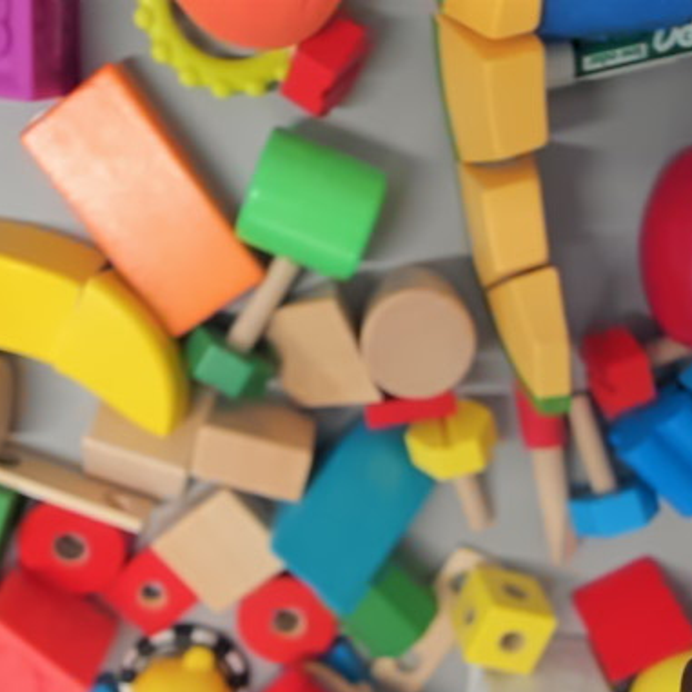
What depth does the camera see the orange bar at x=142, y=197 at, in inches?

~13.4 in

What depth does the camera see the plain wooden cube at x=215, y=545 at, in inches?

~15.6 in

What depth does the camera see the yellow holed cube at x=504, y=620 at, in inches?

~15.3 in

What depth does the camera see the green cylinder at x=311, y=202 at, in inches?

~12.7 in

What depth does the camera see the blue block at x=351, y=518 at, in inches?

~14.6 in

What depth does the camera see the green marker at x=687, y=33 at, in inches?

~12.9 in

